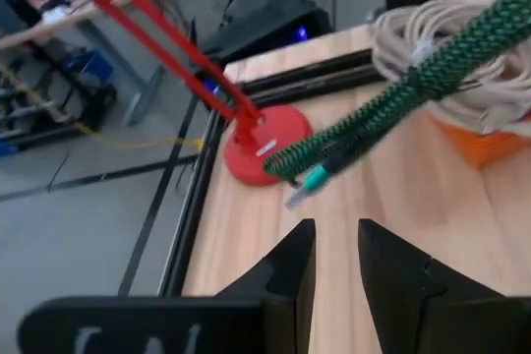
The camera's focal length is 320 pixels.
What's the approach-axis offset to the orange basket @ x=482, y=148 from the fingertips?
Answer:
236 millimeters
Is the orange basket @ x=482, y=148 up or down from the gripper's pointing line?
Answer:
down
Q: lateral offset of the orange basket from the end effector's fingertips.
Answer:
right: 175 millimeters
